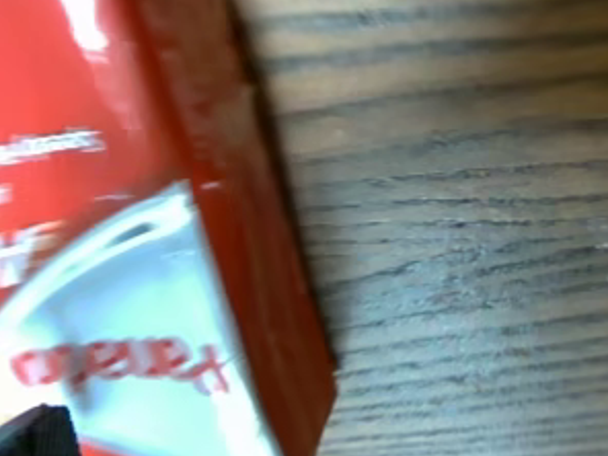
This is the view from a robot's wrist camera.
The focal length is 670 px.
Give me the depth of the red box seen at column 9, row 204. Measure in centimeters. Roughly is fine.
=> 9 centimeters or so.
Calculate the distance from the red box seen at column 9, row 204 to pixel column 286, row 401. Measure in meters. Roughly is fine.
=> Around 0.05 meters, point to point.
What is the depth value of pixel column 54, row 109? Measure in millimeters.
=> Roughly 84 millimeters.
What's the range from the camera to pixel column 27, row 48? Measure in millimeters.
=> Around 82 millimeters.
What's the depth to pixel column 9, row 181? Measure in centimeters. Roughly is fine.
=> About 9 centimeters.
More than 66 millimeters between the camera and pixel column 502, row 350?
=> Yes
